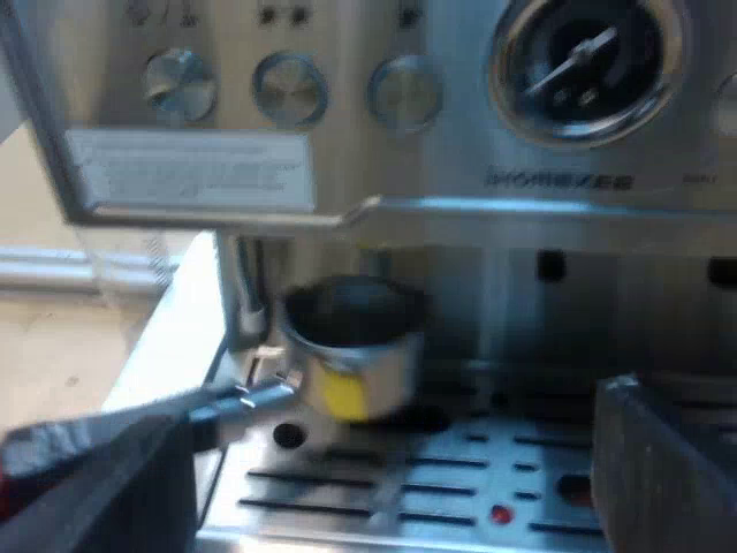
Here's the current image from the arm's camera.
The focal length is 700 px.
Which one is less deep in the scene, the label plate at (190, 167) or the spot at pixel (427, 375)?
the label plate at (190, 167)

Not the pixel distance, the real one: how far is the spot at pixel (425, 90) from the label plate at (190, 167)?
73 mm

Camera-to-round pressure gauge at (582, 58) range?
174 mm

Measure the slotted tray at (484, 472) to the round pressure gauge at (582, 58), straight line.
232 mm

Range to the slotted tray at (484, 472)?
352 mm

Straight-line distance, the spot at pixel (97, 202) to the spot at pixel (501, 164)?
124 mm

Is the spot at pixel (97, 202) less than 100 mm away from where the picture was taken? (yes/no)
no

